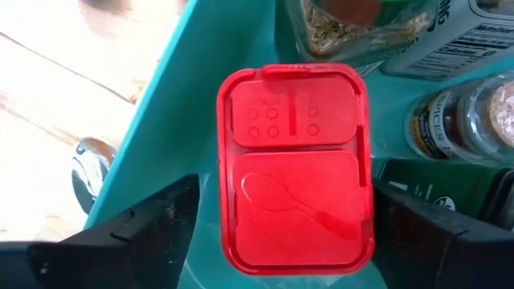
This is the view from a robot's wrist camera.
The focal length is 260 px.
Pointing the fingers straight at the red-lidded spice jar at (293,167) calls for a shift of 0.0 inches to the right and 0.8 inches up.
